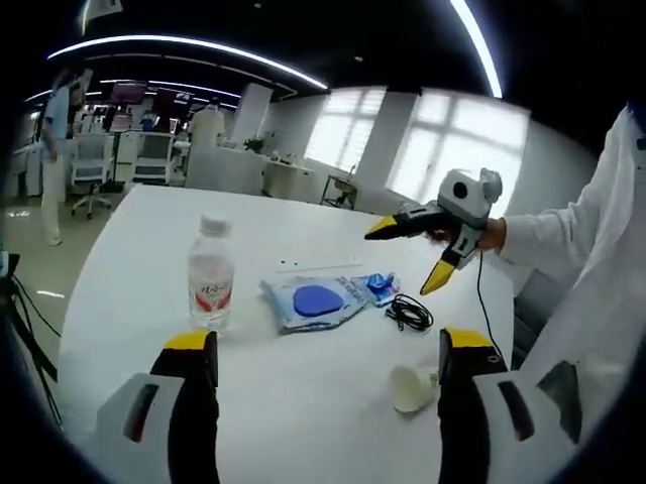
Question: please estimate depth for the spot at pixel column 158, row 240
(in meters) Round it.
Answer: The spot at pixel column 158, row 240 sits about 0.38 meters away.

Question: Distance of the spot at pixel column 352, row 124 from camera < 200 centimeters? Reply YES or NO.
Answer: NO.

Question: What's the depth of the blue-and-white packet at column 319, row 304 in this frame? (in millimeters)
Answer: It's about 395 millimeters away.

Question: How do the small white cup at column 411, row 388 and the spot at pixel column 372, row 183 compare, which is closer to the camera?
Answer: The small white cup at column 411, row 388, by the look of it.

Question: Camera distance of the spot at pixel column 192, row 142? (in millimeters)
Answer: Maybe 2024 millimeters.

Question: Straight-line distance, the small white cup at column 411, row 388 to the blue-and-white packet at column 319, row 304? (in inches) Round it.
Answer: ~9 inches

